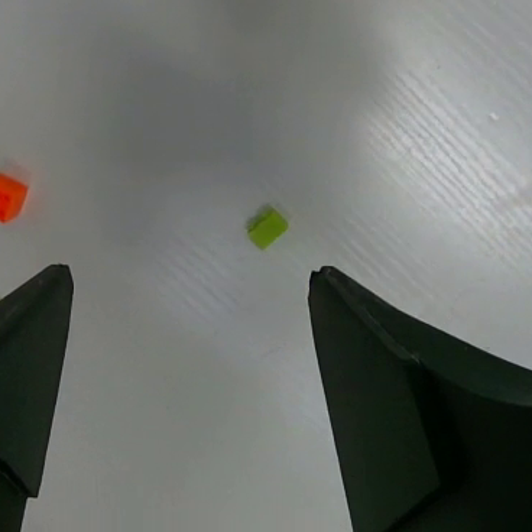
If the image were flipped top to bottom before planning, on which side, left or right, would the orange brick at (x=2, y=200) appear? Left.
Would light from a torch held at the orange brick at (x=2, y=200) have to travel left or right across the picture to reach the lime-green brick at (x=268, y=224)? Right.
